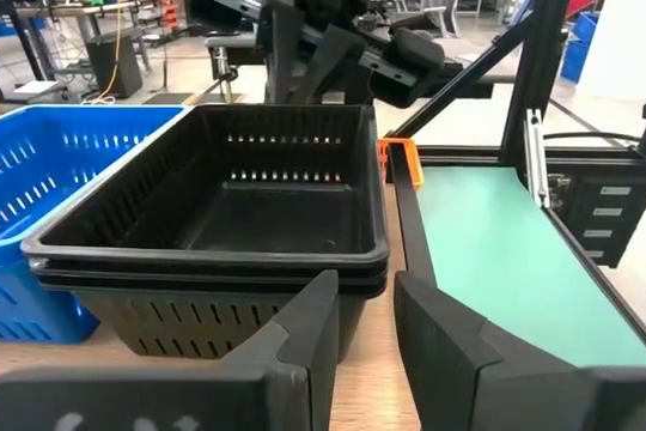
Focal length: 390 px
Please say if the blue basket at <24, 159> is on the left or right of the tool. Left.
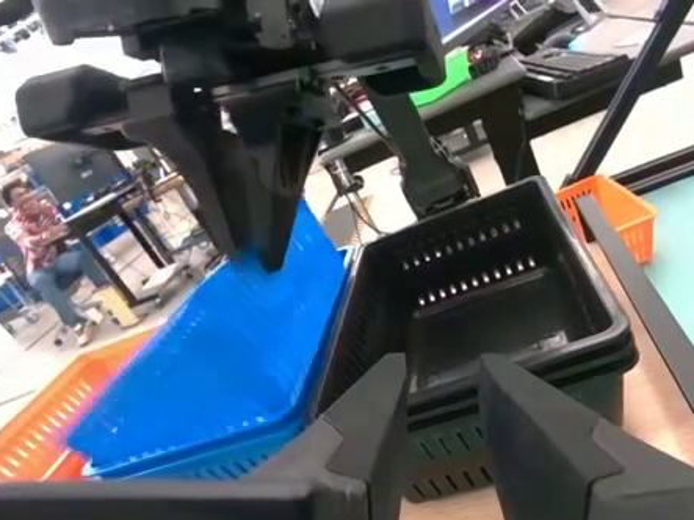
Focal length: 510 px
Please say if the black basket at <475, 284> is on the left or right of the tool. Right.
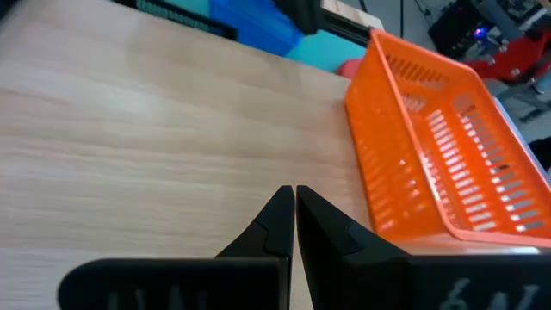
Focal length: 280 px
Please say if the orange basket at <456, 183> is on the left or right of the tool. Right.
